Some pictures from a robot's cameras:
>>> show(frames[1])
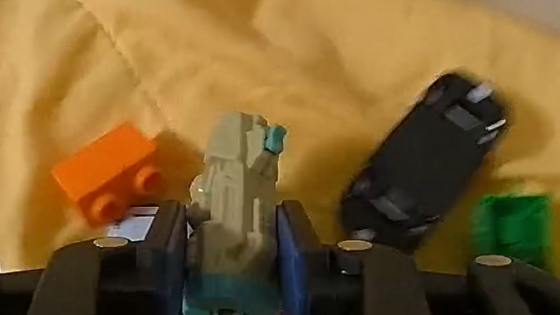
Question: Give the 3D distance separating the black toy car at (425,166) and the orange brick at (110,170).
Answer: 9.5 centimetres

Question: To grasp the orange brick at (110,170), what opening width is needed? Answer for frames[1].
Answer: 3.1 centimetres

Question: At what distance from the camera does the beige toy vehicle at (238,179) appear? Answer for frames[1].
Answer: 13.3 centimetres

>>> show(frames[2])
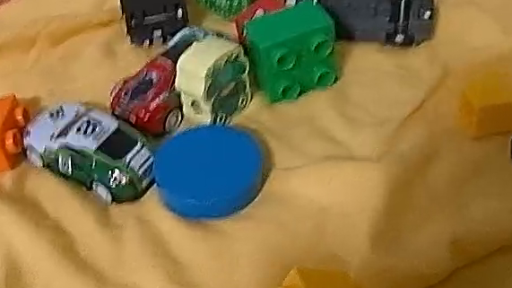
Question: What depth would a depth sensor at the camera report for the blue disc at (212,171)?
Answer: 22.6 centimetres

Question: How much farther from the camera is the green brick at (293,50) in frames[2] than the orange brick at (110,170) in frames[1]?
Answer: 6.1 centimetres

